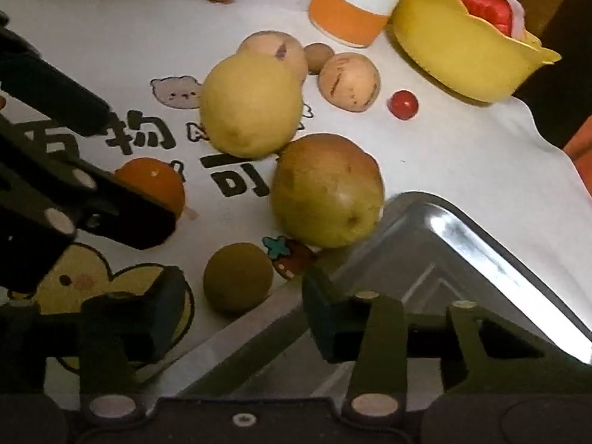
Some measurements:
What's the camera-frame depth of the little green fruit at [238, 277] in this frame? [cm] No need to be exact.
17 cm

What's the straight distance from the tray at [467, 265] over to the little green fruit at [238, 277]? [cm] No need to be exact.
16 cm

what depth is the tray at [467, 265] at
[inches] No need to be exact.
10 in

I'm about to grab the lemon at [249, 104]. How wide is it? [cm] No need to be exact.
6 cm

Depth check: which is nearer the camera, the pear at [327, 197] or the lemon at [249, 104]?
the pear

